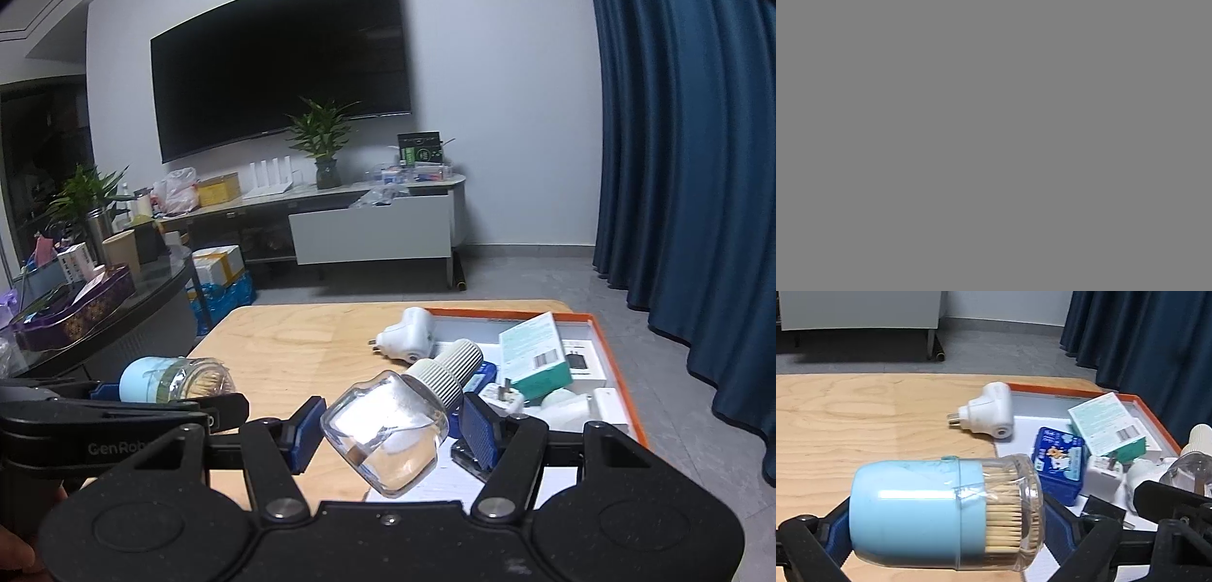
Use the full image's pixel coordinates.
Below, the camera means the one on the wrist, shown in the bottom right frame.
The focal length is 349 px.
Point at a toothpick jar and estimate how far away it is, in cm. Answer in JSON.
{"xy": [946, 515], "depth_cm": 10.6}
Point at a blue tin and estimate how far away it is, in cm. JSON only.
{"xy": [1060, 461], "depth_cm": 32.9}
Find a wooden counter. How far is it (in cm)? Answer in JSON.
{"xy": [822, 428], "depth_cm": 38.5}
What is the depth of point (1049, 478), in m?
0.31
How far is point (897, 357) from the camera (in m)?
1.39
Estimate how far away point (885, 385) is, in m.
0.48
